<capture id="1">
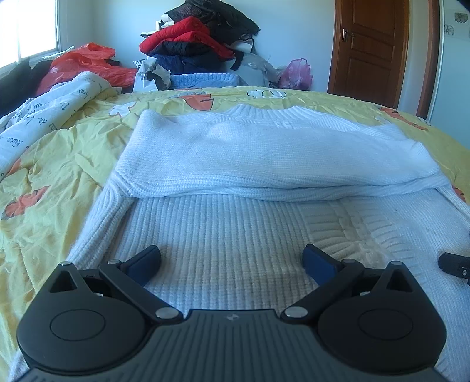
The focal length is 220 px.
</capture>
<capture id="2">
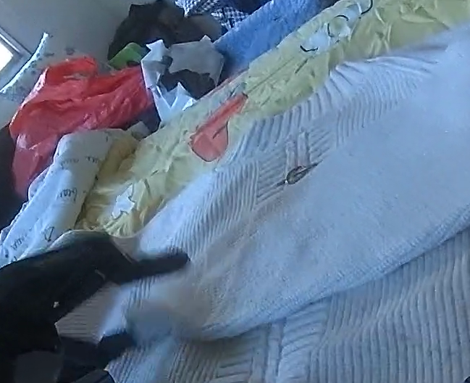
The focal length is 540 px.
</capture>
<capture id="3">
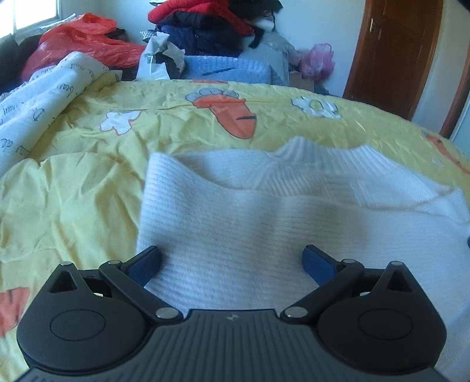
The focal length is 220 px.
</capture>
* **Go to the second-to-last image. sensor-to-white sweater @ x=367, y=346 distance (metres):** 0.24
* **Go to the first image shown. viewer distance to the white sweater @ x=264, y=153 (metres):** 0.22
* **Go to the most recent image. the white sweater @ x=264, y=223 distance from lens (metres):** 0.16
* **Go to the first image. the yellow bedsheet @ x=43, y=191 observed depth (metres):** 0.19
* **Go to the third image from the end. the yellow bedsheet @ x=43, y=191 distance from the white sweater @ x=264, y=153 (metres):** 0.27
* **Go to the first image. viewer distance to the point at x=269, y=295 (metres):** 0.12
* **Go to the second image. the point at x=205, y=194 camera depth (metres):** 0.52
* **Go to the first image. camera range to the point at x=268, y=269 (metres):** 0.13
